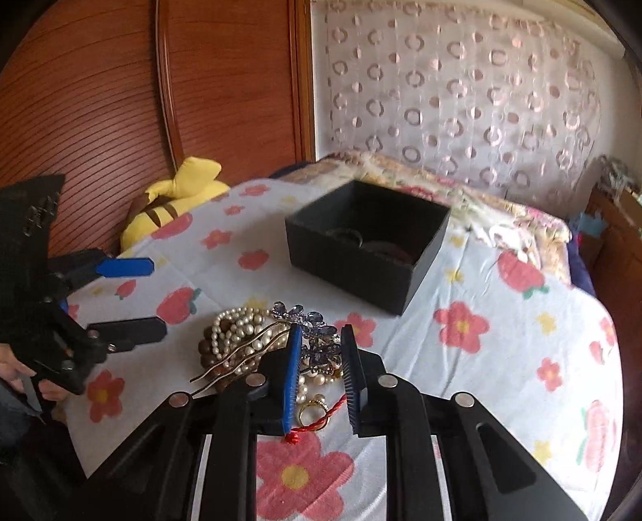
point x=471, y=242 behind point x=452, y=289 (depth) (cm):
6.2
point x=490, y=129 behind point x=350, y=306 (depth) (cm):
113.4
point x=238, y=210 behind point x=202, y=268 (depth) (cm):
10.8
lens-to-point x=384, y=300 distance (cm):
20.8
